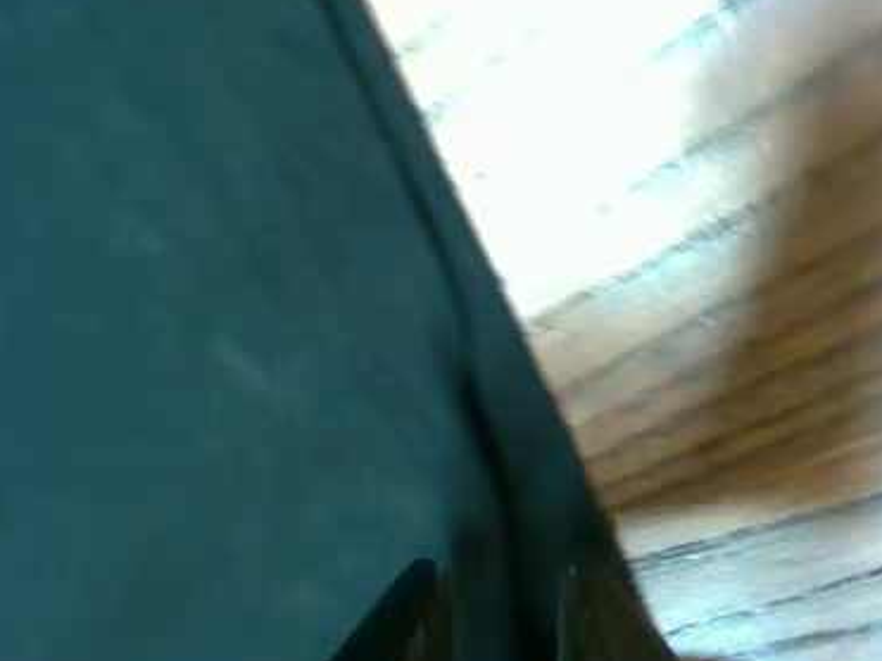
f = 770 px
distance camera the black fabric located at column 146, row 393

12.3 centimeters.

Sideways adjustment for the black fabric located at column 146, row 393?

Left 5.7 centimeters.

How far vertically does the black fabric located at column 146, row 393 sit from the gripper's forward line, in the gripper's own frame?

Up 1.0 centimeters.

